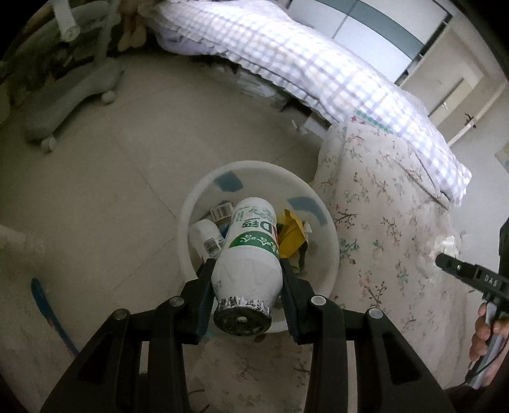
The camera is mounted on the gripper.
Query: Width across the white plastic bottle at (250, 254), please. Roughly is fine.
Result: 3 centimetres
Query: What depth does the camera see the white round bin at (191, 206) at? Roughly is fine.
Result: 16 centimetres
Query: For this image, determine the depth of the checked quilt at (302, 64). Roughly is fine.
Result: 38 centimetres
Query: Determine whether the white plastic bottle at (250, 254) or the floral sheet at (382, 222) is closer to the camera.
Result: The white plastic bottle
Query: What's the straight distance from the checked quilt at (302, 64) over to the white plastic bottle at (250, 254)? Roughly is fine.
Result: 51 centimetres
